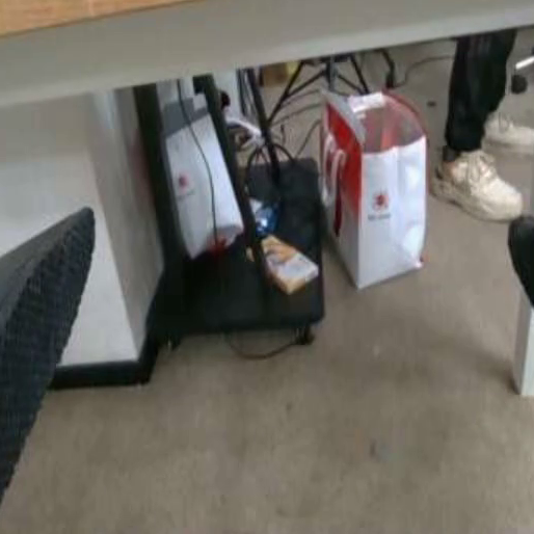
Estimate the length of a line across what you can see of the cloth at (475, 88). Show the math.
Real size ~ 16.4 cm
Edges: (450, 84), (504, 94)
Apparent size = sqrt((504 - 450)**2 + (94 - 84)**2) = 55 px
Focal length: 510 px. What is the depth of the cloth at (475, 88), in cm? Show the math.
Depth = focal length * real size / apparent size = 510 * 16.4 / 55 = 152.1 cm
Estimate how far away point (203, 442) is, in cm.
103.4
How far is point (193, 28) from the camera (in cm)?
25.8
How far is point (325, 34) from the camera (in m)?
0.258
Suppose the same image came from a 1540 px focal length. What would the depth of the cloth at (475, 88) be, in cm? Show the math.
Depth = focal length * real size / apparent size = 1540 * 16.4 / 55 = 459.2 cm
